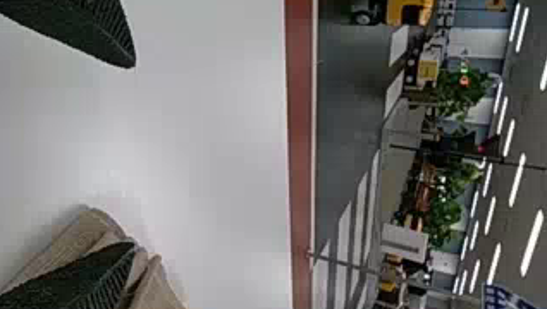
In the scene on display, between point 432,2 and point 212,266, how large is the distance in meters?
3.82

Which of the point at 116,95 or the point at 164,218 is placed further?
the point at 164,218

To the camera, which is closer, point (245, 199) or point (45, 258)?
point (45, 258)

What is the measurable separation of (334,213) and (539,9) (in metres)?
8.21

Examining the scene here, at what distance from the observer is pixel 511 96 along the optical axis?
10.03m

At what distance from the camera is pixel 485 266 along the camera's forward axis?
903.1 centimetres

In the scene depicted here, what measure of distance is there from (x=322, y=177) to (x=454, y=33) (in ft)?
37.62

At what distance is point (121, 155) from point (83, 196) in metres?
0.05

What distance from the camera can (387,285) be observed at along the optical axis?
844.7 centimetres

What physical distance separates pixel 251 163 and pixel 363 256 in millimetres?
6523

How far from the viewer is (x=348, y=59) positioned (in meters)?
4.00

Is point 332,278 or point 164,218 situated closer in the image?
point 164,218

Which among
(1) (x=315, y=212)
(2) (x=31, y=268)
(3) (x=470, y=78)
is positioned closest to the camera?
(2) (x=31, y=268)

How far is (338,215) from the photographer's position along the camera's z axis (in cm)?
461.6

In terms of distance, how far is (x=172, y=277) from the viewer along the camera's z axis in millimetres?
414

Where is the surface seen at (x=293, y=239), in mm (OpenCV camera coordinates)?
(178, 761, 3331)

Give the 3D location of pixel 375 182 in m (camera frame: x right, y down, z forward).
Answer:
(1.818, 0.504, 6.594)

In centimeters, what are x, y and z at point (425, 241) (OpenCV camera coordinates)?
(300.8, 171.7, 729.3)

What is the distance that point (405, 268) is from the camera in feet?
27.09

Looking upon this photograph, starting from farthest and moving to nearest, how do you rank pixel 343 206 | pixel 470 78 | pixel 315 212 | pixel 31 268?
pixel 470 78 → pixel 343 206 → pixel 315 212 → pixel 31 268

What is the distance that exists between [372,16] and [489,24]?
35.762 ft

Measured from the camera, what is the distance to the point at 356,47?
14.019ft

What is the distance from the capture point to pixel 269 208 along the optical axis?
604 mm
